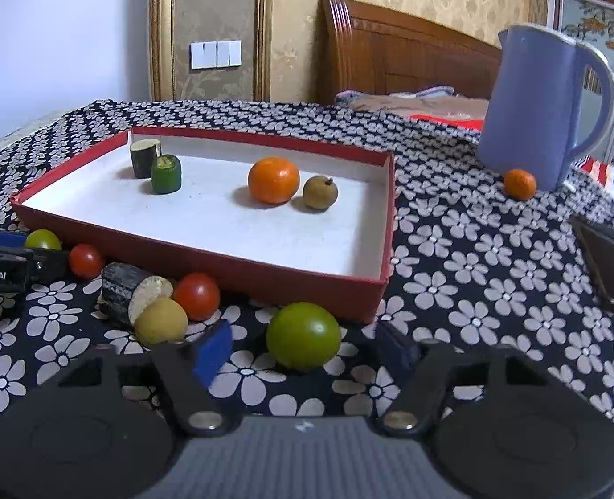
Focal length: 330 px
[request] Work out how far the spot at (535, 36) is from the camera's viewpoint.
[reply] 11.5 in.
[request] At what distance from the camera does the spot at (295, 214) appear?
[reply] 10.6 in.
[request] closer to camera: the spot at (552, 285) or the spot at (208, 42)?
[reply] The spot at (552, 285).
